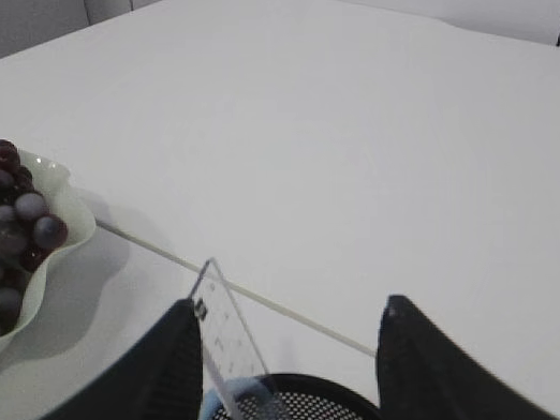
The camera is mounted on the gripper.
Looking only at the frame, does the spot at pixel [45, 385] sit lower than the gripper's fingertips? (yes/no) Yes.
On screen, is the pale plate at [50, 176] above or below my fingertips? Above.
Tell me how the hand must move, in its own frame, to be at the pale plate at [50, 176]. Left by 15.7 cm, down by 6.0 cm, forward by 24.0 cm.
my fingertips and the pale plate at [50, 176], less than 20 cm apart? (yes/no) No.
